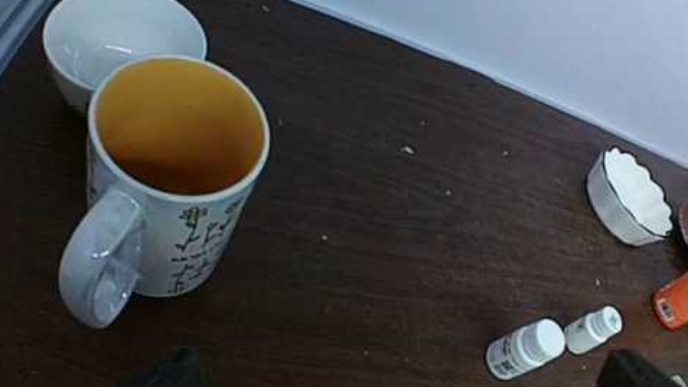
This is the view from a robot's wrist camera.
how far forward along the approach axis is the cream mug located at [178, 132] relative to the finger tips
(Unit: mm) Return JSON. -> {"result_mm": 167}
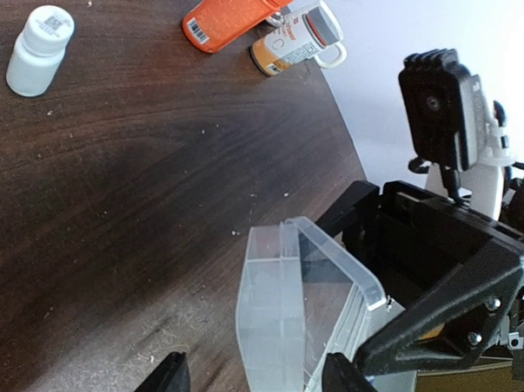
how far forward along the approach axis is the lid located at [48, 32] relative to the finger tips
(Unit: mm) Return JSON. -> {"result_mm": 58}
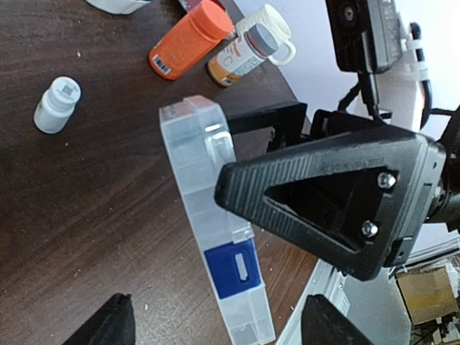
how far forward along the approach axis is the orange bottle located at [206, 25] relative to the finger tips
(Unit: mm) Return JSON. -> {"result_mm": 290}
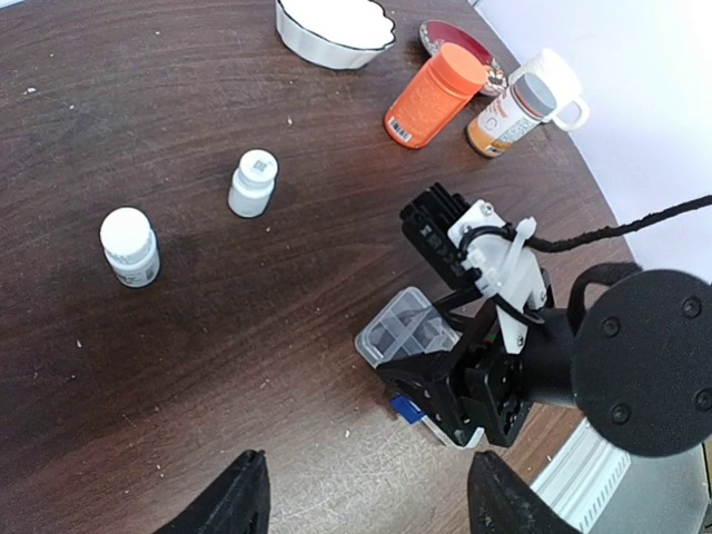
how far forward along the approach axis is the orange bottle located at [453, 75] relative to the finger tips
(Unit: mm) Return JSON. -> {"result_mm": 261}
